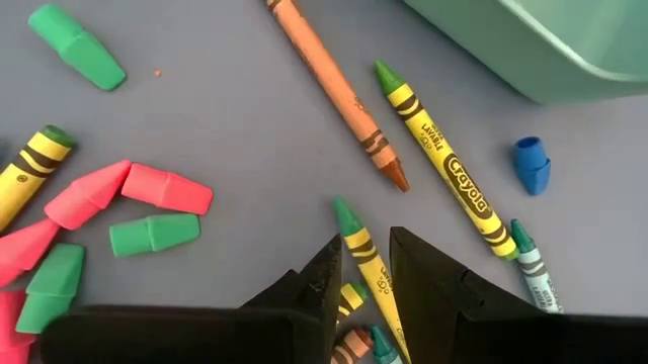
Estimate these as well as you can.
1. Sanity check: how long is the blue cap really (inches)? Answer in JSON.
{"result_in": 1.0}
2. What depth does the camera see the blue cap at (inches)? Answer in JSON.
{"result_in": 5.1}
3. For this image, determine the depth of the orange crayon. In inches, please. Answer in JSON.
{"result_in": 4.5}
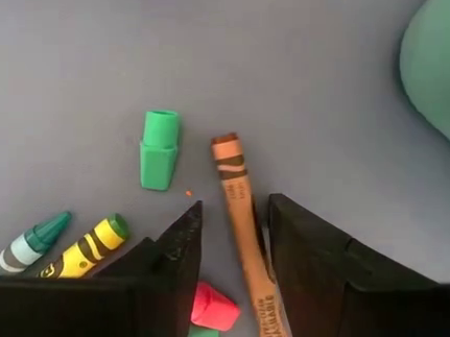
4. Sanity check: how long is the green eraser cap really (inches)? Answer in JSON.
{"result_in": 0.9}
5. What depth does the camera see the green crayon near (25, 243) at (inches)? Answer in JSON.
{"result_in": 3.7}
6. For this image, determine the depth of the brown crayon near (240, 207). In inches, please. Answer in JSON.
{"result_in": 3.9}
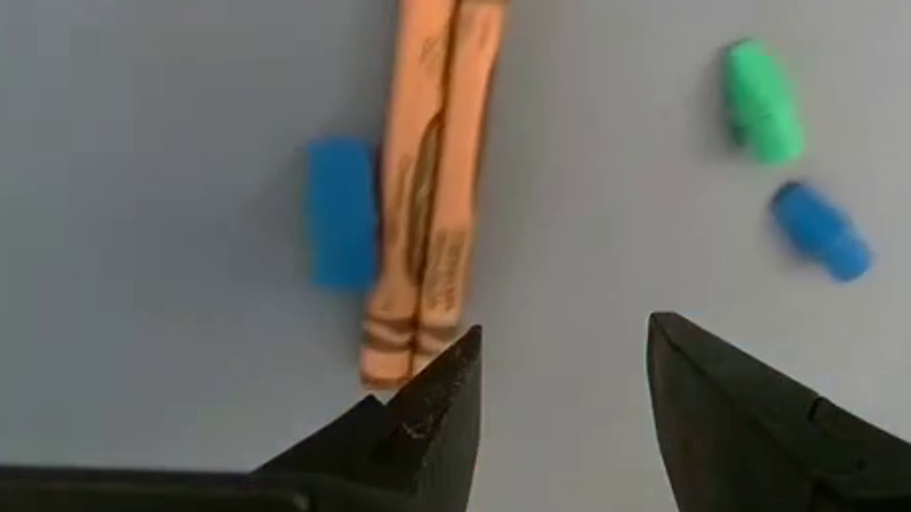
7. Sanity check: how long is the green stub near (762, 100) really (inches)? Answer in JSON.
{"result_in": 1.0}
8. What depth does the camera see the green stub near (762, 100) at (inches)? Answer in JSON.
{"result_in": 5.2}
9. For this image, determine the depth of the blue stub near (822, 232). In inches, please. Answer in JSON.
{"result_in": 5.8}
